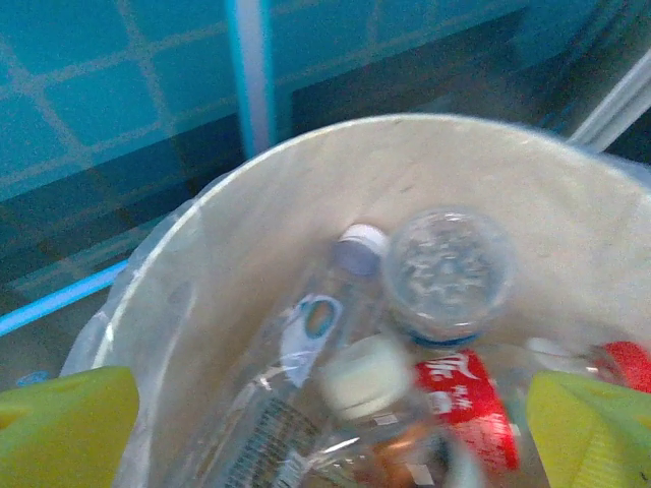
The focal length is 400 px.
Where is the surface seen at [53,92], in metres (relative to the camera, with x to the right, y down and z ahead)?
(-0.093, -0.052, 0.134)

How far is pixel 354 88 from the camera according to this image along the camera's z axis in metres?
0.221

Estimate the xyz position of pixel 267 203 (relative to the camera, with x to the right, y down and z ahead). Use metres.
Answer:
(-0.028, -0.019, 0.189)

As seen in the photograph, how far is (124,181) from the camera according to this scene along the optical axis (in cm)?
18.3

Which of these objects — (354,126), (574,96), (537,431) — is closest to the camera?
(537,431)

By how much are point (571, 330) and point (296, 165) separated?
188 mm

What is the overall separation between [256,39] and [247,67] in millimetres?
13

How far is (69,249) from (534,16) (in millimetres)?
318

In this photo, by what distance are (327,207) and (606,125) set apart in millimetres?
512

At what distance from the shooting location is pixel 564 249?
0.223 m

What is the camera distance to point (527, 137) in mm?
190

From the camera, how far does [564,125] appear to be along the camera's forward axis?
19.67 inches

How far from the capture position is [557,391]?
0.080m

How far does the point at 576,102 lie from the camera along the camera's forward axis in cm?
45.2

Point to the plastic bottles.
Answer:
(445, 272)

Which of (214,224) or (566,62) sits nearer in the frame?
(214,224)

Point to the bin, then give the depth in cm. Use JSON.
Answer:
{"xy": [204, 264], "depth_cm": 17.8}

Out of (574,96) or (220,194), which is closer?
(220,194)

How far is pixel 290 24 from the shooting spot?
164 millimetres
